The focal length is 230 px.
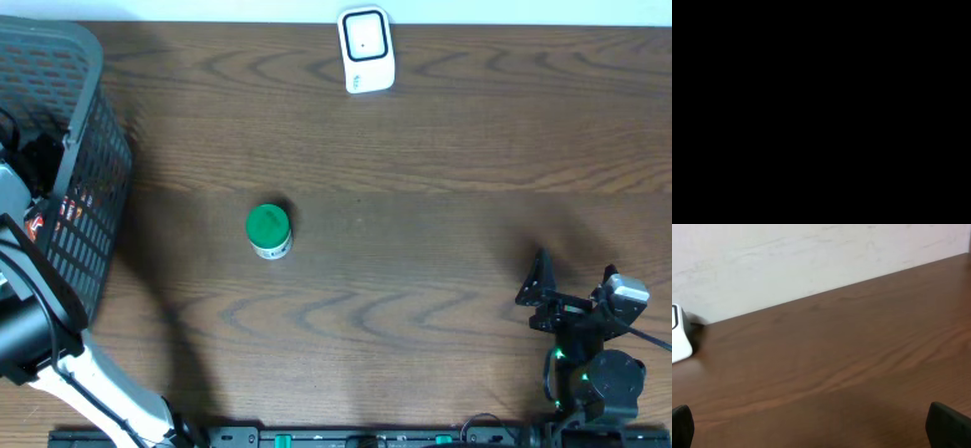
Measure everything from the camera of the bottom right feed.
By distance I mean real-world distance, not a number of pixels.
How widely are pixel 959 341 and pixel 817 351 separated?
21.7cm

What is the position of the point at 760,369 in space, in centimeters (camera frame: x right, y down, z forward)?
(-10.4, 5.7, 38.8)

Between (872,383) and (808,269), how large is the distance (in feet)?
1.186

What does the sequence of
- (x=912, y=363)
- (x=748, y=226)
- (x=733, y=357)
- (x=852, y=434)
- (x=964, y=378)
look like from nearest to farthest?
(x=852, y=434), (x=964, y=378), (x=912, y=363), (x=733, y=357), (x=748, y=226)

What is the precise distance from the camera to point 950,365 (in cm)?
31.7

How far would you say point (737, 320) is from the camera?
0.576 metres

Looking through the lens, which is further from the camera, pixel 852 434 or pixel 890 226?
pixel 890 226

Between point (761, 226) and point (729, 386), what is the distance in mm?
352

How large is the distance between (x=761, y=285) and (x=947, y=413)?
0.542m

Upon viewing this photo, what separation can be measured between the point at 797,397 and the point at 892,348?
0.167 meters

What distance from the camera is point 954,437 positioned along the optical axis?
8.1cm

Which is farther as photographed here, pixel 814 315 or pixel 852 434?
pixel 814 315

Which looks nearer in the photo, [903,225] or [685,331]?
[685,331]

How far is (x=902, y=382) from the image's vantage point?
1.010 ft

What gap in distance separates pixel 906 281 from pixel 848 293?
0.453 ft

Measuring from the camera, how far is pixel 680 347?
447 mm

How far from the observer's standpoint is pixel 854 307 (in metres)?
0.508

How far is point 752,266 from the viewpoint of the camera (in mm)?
541

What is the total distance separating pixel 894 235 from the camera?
1.916 feet

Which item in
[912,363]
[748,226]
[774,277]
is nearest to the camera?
[912,363]

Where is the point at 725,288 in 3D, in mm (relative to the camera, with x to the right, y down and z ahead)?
(-235, -115, 551)

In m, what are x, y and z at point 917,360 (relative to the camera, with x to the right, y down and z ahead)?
(0.135, 0.035, 0.336)

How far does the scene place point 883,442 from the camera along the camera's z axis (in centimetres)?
24.4
